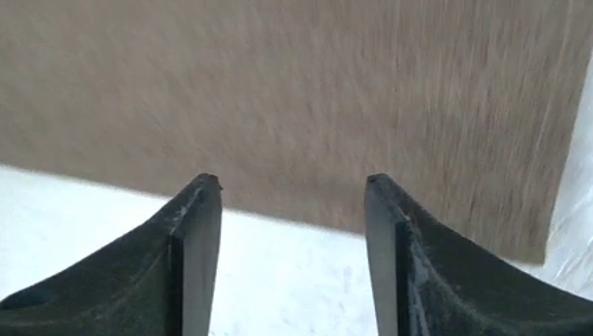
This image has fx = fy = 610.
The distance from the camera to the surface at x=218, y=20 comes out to 223 millimeters.
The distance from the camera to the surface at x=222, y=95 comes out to 234 millimeters.
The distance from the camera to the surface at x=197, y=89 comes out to 236 millimeters.
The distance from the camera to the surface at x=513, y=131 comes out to 204 millimeters.
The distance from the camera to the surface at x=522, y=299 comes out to 75 millimeters.
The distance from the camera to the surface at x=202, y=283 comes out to 134 millimeters.
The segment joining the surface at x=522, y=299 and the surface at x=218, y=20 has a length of 174 millimeters.
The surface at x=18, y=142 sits 275 millimeters from the camera.
